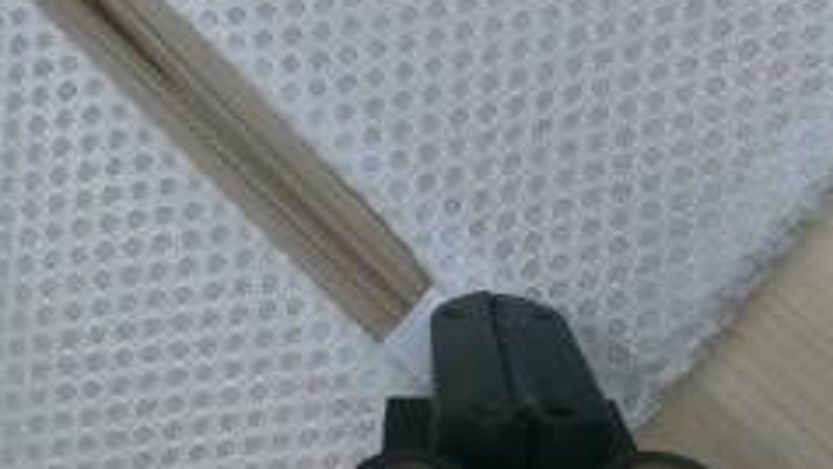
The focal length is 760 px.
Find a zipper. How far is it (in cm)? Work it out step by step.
Location: (155, 57)
Opposite edges: (159, 122), (220, 60)
Span in pixels = √((220 - 159)² + (122 - 60)²) = 87 px
Physical span ≈ 1.4 cm
Depth = focal length × physical span / span in pixels = 760 × 1.4 / 87 = 12.2 cm
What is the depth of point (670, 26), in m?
0.111
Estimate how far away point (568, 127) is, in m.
0.113
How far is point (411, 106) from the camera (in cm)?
11.8
